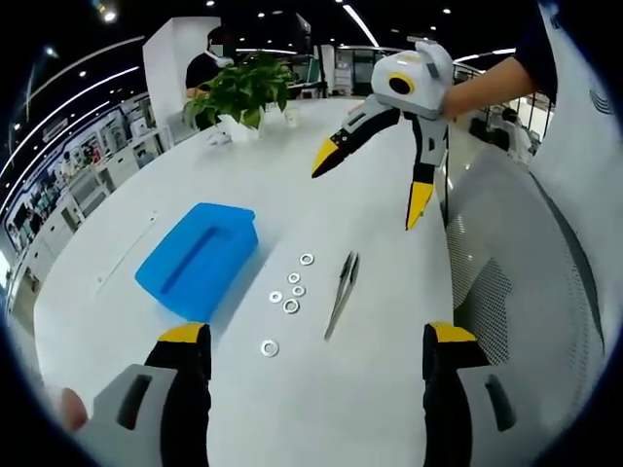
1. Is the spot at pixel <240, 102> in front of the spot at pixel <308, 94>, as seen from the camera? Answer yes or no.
yes
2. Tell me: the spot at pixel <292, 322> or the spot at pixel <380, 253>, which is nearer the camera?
the spot at pixel <292, 322>
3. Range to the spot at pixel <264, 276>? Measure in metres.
0.258 m
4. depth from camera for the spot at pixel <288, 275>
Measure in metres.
0.256 m
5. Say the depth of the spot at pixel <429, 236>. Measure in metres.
0.288 m
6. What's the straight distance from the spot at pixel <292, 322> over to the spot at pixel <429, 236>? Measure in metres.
0.237 m
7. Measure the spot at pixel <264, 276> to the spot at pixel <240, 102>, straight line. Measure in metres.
0.564 m
